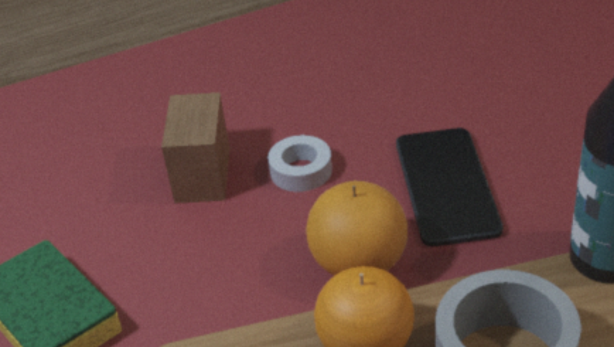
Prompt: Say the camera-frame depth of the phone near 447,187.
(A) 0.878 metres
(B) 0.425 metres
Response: A

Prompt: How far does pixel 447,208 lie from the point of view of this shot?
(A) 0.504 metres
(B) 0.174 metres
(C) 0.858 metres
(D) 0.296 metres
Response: C

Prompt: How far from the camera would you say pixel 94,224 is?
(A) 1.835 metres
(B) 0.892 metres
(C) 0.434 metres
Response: B

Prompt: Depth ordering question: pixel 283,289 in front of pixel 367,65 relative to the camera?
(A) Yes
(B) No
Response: A

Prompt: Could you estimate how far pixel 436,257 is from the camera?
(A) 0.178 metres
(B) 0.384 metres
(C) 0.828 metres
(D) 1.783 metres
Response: C

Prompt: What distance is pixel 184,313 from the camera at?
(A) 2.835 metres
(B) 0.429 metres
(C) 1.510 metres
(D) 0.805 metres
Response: D

